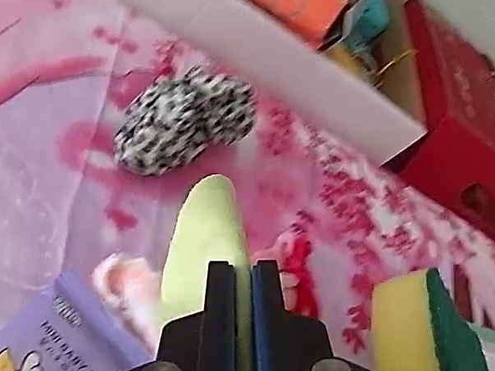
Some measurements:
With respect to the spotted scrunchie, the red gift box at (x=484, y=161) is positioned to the right in the frame.
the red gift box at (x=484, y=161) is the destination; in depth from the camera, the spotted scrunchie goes farther
